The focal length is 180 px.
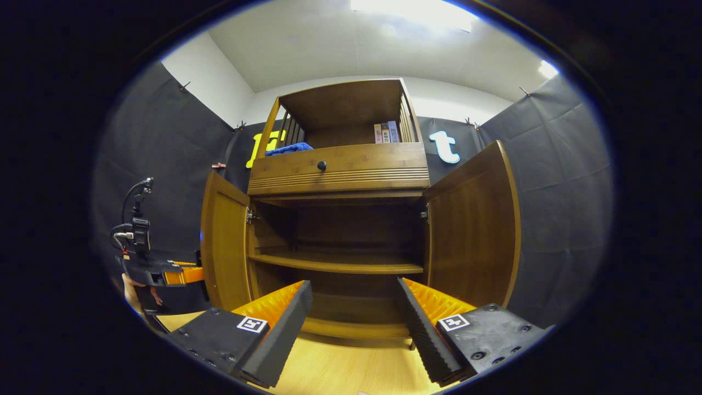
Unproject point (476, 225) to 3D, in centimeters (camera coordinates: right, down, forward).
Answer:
(17.8, 3.8, 20.3)

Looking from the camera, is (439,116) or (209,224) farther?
(439,116)

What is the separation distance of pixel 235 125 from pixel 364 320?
184.4cm

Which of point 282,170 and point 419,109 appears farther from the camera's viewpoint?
point 419,109

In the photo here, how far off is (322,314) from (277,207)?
52.6cm

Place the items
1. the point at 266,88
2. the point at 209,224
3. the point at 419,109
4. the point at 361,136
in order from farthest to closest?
the point at 266,88 → the point at 419,109 → the point at 361,136 → the point at 209,224

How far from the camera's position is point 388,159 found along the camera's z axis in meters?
0.465

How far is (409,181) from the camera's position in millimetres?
436

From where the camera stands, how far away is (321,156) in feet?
1.674

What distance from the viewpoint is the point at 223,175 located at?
3.374 ft

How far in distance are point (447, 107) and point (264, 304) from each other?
6.837ft

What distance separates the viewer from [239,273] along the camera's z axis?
41.6cm

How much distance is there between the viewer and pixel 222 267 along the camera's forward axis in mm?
347

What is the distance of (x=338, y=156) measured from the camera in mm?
498

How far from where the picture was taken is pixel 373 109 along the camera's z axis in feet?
2.636

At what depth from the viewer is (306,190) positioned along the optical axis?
19.24 inches

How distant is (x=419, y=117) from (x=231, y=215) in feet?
4.358

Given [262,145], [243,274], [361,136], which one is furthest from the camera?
[361,136]

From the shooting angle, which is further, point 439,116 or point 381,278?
point 439,116

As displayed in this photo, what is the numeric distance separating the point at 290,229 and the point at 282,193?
337 mm

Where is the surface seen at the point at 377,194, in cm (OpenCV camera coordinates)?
(6.6, -2.2, 45.9)

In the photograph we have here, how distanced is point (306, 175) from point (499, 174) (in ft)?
1.539

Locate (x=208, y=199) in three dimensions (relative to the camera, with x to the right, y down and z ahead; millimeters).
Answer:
(-357, -5, 328)
